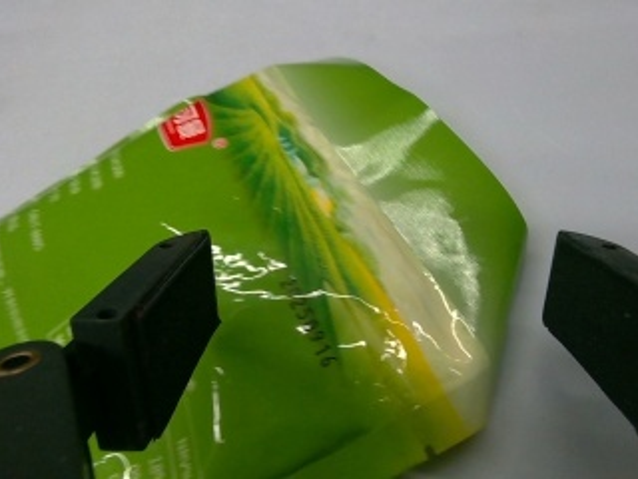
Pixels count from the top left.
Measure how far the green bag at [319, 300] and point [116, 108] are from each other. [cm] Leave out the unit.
18.0
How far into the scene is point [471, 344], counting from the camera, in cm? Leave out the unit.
10.7
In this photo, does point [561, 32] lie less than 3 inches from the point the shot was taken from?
No
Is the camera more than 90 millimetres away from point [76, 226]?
Yes
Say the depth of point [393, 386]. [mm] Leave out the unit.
104
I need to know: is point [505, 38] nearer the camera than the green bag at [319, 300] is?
No
